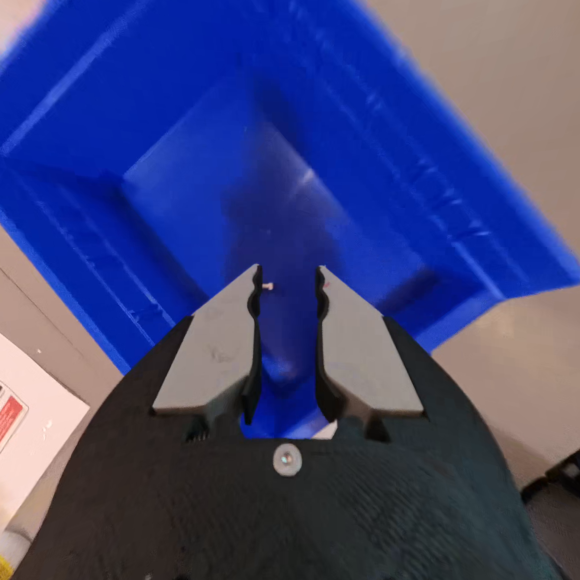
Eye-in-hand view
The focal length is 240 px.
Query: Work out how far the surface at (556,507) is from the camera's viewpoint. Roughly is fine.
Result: 11 in.
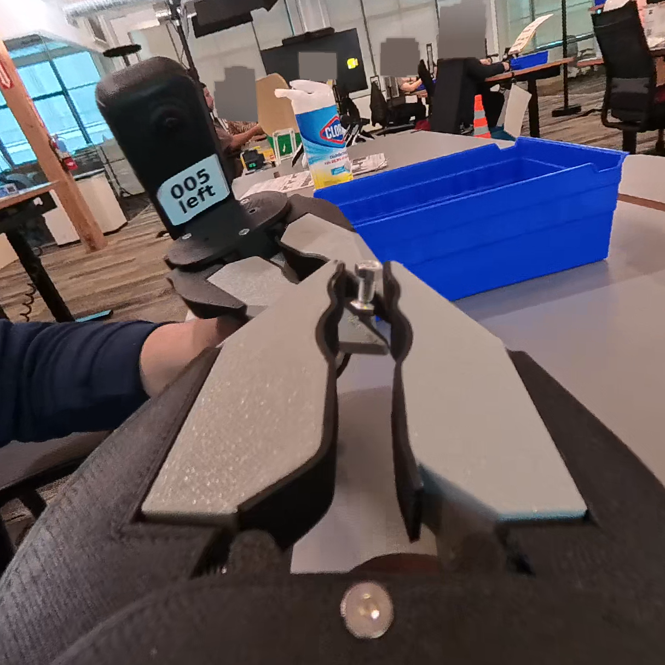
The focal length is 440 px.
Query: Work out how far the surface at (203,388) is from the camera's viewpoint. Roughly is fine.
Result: 3 in.
